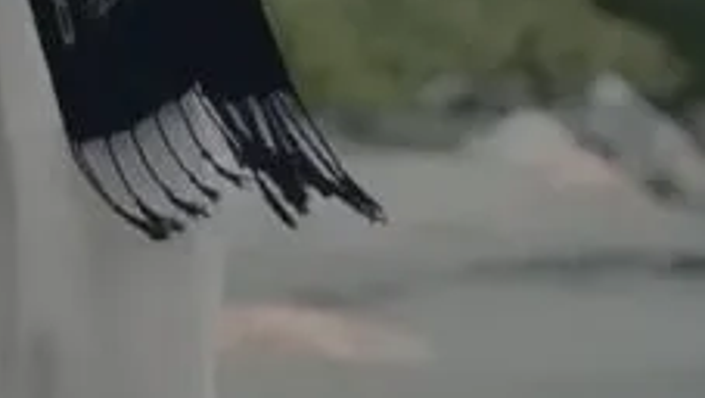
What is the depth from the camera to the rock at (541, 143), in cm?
1176.6
